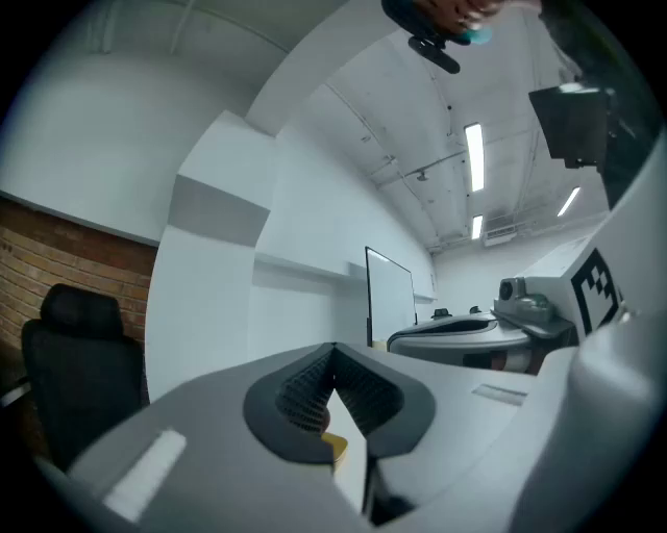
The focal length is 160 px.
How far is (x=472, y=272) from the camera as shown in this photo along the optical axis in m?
3.389

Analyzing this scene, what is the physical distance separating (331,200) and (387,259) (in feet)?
2.462

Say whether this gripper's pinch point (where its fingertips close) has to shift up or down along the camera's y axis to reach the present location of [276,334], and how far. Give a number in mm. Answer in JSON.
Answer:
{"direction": "down", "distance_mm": 355}

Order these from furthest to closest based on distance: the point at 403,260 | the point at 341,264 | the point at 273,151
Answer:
the point at 403,260, the point at 341,264, the point at 273,151

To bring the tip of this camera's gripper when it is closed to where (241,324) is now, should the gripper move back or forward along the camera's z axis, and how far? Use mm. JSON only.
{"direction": "forward", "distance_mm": 470}

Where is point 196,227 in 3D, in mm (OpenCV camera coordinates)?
(-552, -153, 509)

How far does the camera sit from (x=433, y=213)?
292.5 cm

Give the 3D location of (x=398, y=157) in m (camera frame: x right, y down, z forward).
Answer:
(0.887, -1.456, 1.786)

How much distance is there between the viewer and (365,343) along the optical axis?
1.409 m

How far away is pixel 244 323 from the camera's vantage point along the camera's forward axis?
1.934ft

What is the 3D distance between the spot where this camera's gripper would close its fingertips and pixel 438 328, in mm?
94

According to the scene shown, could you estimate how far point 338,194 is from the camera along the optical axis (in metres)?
1.401

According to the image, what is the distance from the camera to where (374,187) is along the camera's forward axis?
2161 millimetres

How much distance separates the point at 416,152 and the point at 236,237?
2.313 metres

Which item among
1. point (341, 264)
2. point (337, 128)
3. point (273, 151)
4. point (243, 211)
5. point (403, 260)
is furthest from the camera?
point (403, 260)

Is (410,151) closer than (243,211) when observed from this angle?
No

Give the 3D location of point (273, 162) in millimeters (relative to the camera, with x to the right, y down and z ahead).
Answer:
(-305, -528, 697)

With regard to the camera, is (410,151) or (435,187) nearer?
(410,151)

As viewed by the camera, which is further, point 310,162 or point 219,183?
point 310,162

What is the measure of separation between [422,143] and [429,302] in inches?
135.86

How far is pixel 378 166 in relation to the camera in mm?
1921

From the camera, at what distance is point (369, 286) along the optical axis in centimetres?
111.7

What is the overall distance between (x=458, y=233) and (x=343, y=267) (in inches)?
158.35

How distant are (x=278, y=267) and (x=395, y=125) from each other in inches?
79.37

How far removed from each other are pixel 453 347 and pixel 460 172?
3158 millimetres

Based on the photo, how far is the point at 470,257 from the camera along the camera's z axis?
3494 mm

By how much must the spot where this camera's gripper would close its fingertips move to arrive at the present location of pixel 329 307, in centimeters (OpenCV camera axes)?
(-3.1, 27.8, 108.8)
